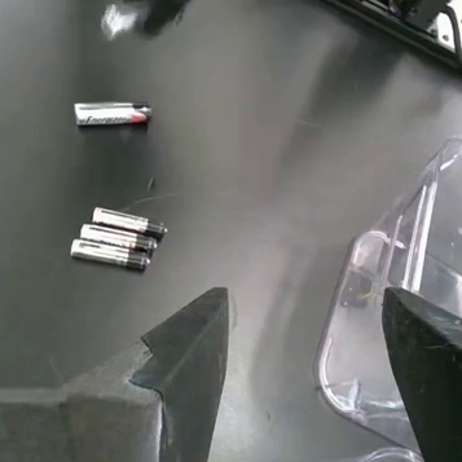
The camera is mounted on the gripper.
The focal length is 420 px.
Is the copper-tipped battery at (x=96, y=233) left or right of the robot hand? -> left
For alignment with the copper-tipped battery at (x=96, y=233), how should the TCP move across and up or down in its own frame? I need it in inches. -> left 4.5 inches, then down 1.3 inches
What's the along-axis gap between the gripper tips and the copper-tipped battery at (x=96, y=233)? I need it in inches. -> ~5.6 inches
